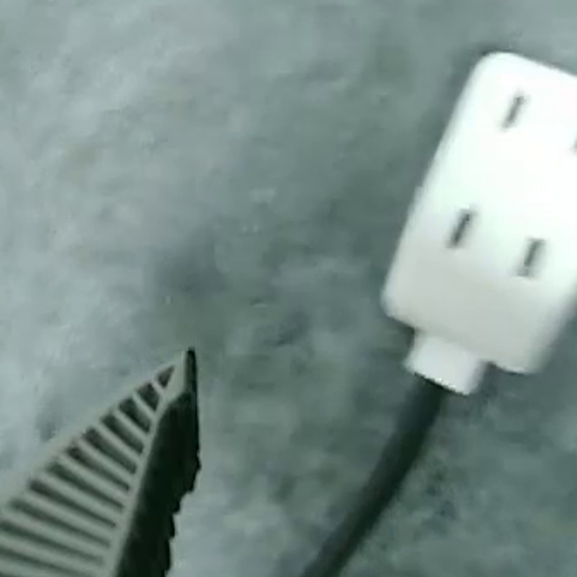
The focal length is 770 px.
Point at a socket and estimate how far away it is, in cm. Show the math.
Position in the image: (517, 216)
Endpoints: (437, 385), (575, 75)
Size in pixels = √((575 - 437)² + (385 - 75)²) = 339 px
Real size ≈ 5.7 cm
Depth = focal length · real size / size in pixels = 770 · 5.7 / 339 = 12.9 cm
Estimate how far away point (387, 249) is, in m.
0.154
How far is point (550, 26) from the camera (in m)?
0.152
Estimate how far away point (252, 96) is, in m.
0.166
